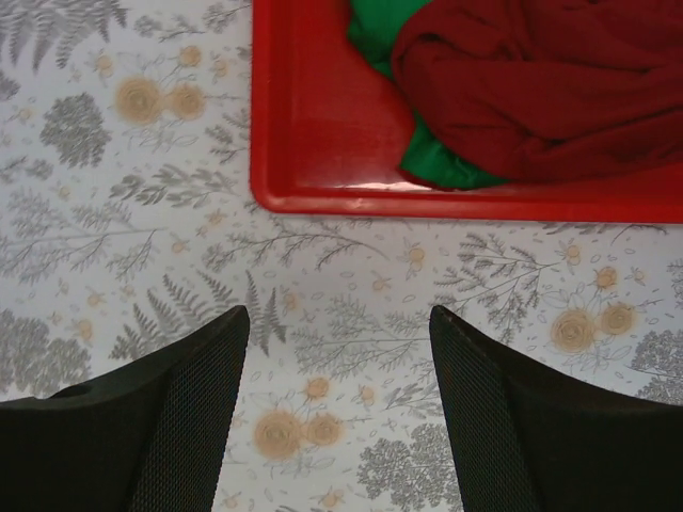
Looking at pixel (617,291) and pixel (409,84), what sits nearer the lens is pixel (409,84).
Checking pixel (466,371) against pixel (31,94), the one with less depth is pixel (466,371).
The camera sees pixel (113,281) at a depth of 36.1 cm.
The range from the camera to pixel (654,354) is 37.4 cm.
The depth of pixel (383,250) is 36.3 cm.
The estimated distance from pixel (654,354) to pixel (31,94) is 58.9 cm.
The 3D distance between pixel (617,291) and pixel (466,371) comes to 33.8 cm.
